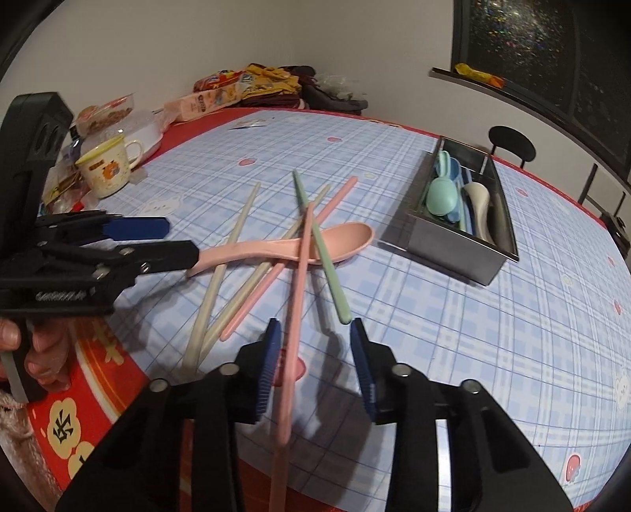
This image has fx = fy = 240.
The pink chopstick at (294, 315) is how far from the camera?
13.9 cm.
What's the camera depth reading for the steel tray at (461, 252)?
15.9 cm.
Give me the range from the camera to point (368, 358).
8.5 cm.
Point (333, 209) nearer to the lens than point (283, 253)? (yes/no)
No.
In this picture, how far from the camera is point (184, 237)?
20.8 cm.
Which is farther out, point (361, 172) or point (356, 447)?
Point (361, 172).
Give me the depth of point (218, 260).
16.4 cm.
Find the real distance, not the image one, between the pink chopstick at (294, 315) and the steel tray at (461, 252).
13.1 cm.
